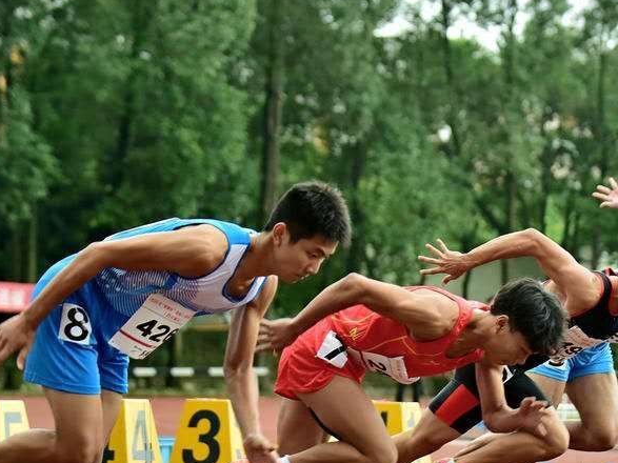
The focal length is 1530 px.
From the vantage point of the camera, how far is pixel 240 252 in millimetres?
6440

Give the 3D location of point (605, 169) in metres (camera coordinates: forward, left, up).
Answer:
(44.82, -8.75, 1.83)

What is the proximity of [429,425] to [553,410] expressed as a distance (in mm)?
913

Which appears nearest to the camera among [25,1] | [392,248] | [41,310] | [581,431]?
[41,310]

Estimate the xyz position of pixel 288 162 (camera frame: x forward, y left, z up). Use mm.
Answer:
(40367, 520, 1808)

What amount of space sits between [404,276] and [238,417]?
33305 millimetres

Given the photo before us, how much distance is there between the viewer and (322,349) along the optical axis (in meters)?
7.83

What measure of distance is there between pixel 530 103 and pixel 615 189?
33032 mm

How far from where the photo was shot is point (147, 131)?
3444 centimetres

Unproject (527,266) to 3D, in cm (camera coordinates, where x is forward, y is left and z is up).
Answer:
(5353, -770, -124)

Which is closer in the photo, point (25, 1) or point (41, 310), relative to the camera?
point (41, 310)

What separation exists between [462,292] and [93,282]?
125 feet

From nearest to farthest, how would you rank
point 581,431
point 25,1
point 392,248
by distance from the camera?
point 581,431 → point 25,1 → point 392,248

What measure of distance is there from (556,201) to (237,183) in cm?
1437

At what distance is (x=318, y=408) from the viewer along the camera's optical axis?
7.90m

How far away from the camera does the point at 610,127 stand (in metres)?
44.5

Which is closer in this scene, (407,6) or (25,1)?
(25,1)

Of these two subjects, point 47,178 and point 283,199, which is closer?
point 283,199

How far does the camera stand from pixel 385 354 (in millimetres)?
7756

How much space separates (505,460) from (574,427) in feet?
3.51

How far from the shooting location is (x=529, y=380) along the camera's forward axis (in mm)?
9419

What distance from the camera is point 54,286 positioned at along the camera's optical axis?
595cm

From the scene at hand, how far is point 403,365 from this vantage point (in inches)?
307
